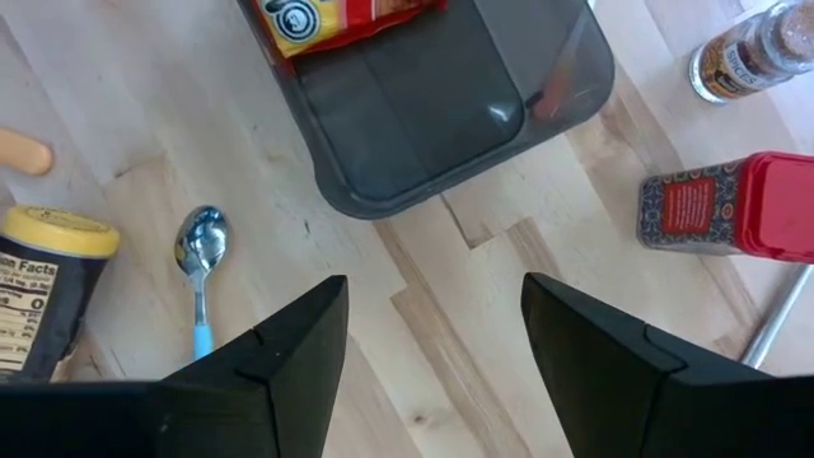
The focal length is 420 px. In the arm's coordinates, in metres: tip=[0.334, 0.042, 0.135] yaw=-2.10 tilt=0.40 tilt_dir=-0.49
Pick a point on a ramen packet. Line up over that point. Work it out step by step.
Ramen packet: pixel (314, 26)
Spot straight below the gripper: (427, 266)
Offset right in the image ≈ -0.060 m
Offset up in the image ≈ 0.131 m
Image right, in the arm's axes = (cos(yaw), sin(yaw)) = (cos(-2.10), sin(-2.10)) = (-0.505, -0.863)
Image up, in the arm's axes = (-sin(yaw), cos(yaw)) = (0.863, -0.505)
Move = offset right × image right + offset up × image up = -0.060 × (-0.505, -0.863) + 0.131 × (0.863, -0.505) = (0.143, -0.014) m
Target = tip + move = (0.334, 0.042) + (0.143, -0.014) = (0.477, 0.028) m
Length of the move = √(0.143² + (-0.014)²) = 0.144 m
Lined up already (within 0.02 m)? 0.144 ≥ 0.02, so no
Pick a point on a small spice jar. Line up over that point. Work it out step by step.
Small spice jar: pixel (753, 57)
Spot straight below the gripper: (427, 266)
Offset right in the image ≈ 0.177 m
Offset up in the image ≈ 0.115 m
Image right, in the arm's axes = (cos(yaw), sin(yaw)) = (cos(-2.10), sin(-2.10)) = (-0.505, -0.863)
Image up, in the arm's axes = (-sin(yaw), cos(yaw)) = (0.863, -0.505)
Move = offset right × image right + offset up × image up = 0.177 × (-0.505, -0.863) + 0.115 × (0.863, -0.505) = (0.010, -0.211) m
Target = tip + move = (0.334, 0.042) + (0.010, -0.211) = (0.344, -0.169) m
Length of the move = √(0.010² + (-0.211)²) = 0.211 m
Lined up already (within 0.02 m)? 0.211 ≥ 0.02, so no
